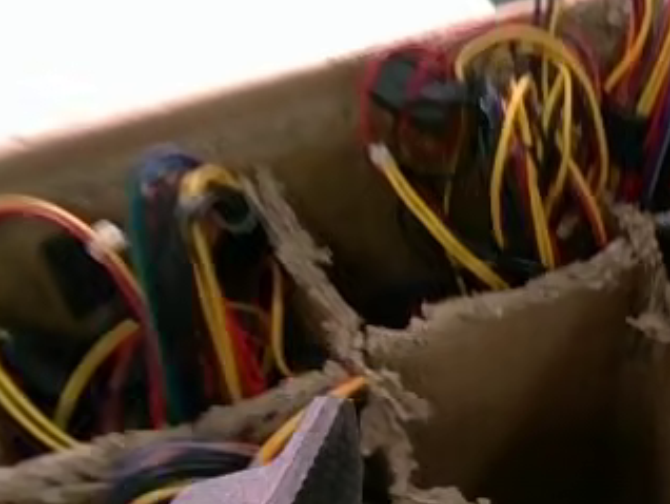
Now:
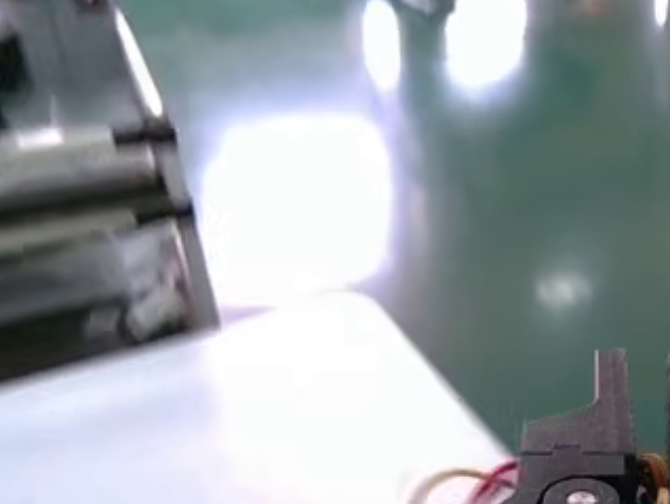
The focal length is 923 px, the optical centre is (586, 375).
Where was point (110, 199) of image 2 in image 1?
out of view
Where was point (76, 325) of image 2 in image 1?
out of view
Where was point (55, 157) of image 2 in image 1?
out of view
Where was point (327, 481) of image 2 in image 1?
out of view
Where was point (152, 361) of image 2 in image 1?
out of view
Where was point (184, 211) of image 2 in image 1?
out of view
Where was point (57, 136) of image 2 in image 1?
out of view
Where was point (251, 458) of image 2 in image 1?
out of view
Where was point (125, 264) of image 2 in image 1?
out of view
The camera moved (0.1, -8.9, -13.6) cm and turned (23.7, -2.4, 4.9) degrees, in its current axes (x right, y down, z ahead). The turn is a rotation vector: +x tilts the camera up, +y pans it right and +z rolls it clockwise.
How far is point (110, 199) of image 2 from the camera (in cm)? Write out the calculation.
Match in image 1: out of view, so can't triangulate
Depth by eye ≈ 132.1 cm
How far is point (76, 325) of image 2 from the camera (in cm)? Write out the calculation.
Match in image 1: out of view, so can't triangulate
Depth by eye ≈ 175.2 cm
